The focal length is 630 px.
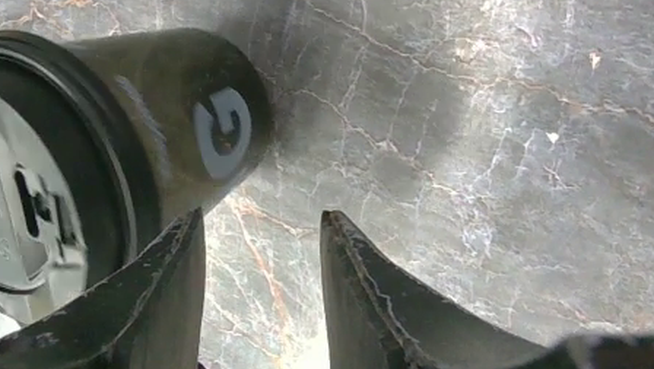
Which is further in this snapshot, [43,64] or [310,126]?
[310,126]

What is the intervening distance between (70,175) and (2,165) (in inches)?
0.98

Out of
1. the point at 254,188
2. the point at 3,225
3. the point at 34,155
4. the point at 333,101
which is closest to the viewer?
the point at 34,155

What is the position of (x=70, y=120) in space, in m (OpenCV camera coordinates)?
(-0.065, -0.016, 0.155)

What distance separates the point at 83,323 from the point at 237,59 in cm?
16.9

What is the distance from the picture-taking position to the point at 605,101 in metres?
0.174

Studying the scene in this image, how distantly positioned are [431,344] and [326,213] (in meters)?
0.083

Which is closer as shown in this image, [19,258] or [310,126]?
[19,258]

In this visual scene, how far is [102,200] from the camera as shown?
0.515 feet

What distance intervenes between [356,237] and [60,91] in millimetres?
88

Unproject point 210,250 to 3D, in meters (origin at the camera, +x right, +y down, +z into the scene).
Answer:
(-0.054, 0.030, 0.291)

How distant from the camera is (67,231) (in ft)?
0.513

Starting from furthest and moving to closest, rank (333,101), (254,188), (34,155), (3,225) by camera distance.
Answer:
(254,188) > (333,101) > (3,225) > (34,155)

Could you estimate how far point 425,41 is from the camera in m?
0.200

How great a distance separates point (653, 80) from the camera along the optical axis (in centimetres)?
16.6

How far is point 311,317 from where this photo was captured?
10.33 inches

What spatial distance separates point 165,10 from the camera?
0.268m

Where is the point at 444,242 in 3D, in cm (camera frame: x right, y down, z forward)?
(3.8, 1.9, 21.6)

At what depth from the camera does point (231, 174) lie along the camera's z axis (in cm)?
21.5

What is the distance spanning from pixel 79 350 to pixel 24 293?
0.128 meters

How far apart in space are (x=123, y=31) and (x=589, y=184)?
21.2cm

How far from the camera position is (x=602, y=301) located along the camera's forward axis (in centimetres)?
19.0

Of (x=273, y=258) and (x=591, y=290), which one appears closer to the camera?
(x=591, y=290)
